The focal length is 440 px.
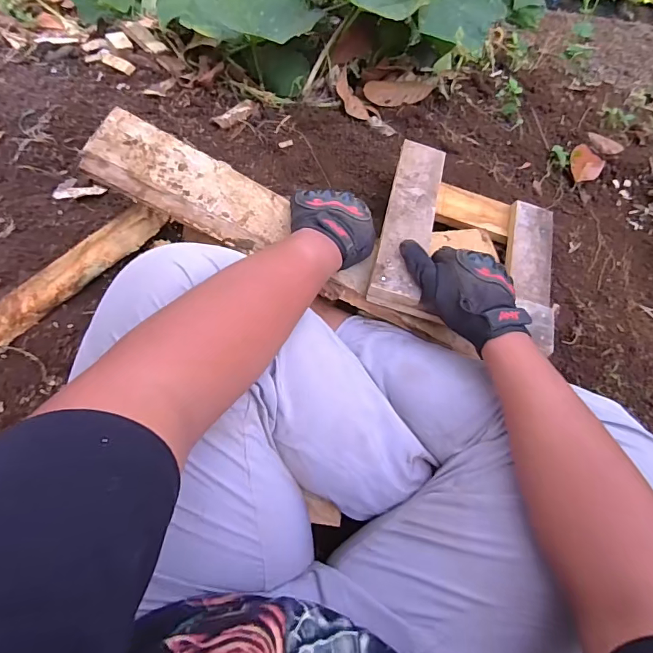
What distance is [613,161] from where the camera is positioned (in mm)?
889

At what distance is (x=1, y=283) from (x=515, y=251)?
721mm

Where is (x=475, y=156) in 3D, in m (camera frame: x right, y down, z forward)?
(0.266, -0.301, 0.725)

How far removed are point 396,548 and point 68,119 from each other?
0.81 metres

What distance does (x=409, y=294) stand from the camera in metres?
0.52

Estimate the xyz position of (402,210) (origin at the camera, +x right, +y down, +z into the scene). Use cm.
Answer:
(10.1, -15.3, 55.6)

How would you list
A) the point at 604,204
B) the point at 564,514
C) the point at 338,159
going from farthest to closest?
the point at 604,204 > the point at 338,159 > the point at 564,514

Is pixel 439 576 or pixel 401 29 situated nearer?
pixel 439 576

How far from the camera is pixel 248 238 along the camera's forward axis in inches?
21.13

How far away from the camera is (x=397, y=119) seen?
29.19 inches

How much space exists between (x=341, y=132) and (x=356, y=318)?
0.35m

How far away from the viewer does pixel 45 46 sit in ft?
2.93

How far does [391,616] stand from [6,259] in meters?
0.67

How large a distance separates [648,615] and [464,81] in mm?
893

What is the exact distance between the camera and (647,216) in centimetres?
86.3

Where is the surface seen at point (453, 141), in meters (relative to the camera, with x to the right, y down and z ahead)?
(0.225, -0.327, 0.723)

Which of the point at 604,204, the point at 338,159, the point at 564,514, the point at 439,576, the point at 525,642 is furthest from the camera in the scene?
the point at 604,204

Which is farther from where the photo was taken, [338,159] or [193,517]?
[338,159]

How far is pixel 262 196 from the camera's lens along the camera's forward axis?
54.7cm

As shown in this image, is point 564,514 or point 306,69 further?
point 306,69

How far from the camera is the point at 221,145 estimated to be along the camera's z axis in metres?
0.71

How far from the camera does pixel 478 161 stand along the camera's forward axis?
716 millimetres

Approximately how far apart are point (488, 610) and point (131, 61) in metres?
0.99
